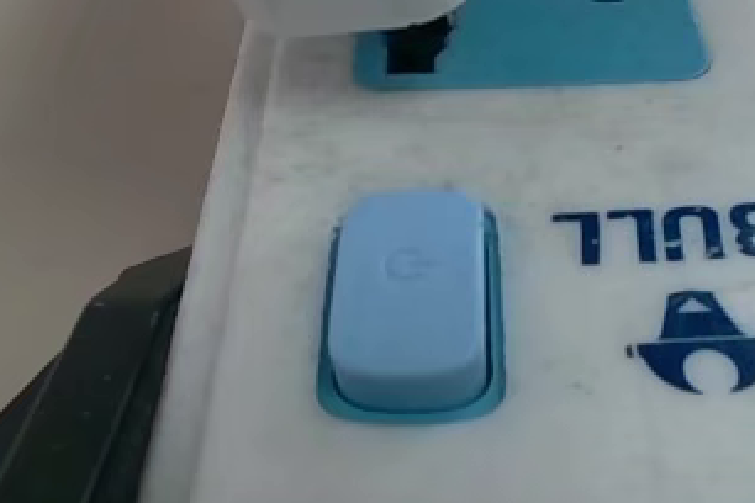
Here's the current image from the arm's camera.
Which way across the photo must the long white power strip at (x=731, y=482) be dragged so that it reaches the blue switch at (x=413, y=343)? Answer right or left.
Answer:
left
Looking at the gripper camera image, is the blue switch at (x=413, y=343) wider than 0.03 m? Return a boolean.
Answer:
false
